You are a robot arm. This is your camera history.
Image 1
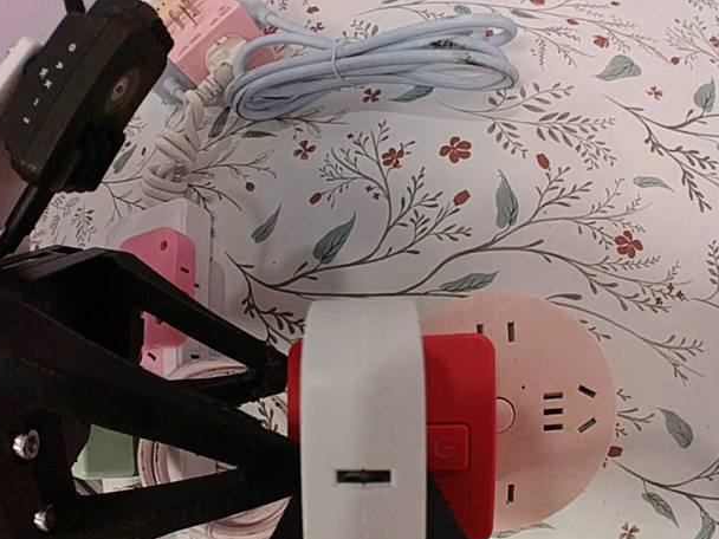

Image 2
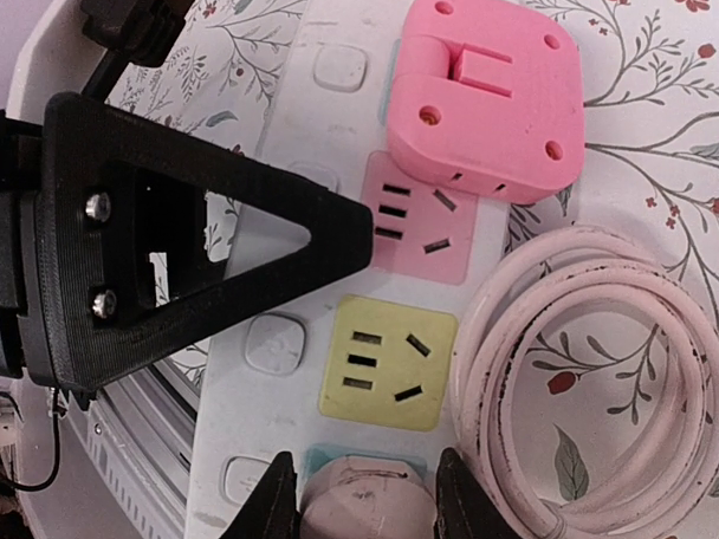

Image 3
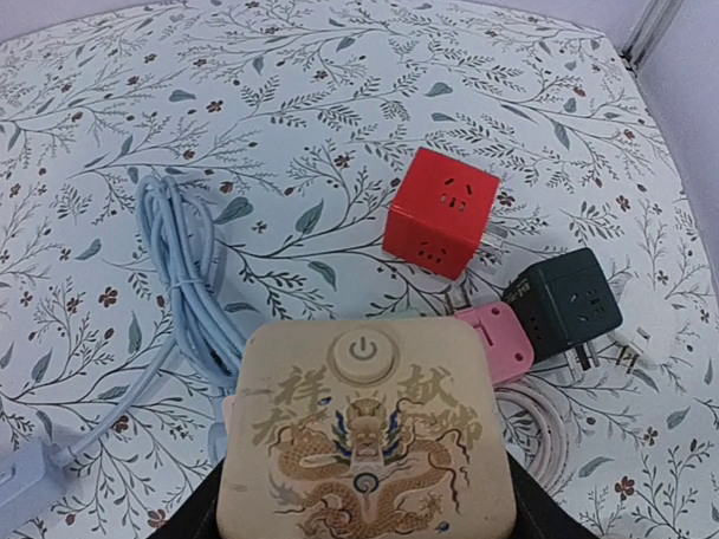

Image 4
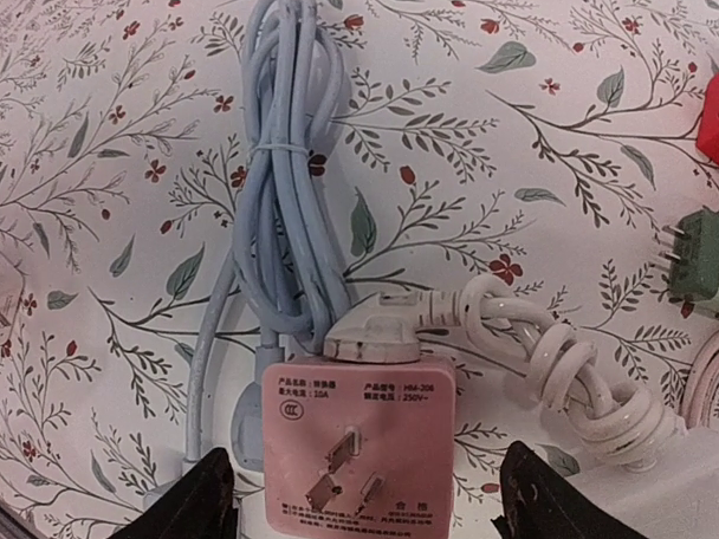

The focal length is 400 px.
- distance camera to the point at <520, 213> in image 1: 19.1 cm
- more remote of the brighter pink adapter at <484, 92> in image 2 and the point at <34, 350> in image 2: The brighter pink adapter at <484, 92> in image 2
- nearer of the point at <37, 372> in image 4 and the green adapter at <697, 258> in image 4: The green adapter at <697, 258> in image 4
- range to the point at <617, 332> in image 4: 16.0 cm
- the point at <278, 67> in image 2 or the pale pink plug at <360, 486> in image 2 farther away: The point at <278, 67> in image 2
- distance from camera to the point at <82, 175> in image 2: 6.7 cm
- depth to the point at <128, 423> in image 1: 6.8 cm
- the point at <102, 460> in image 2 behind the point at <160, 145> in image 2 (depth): 20.8 cm
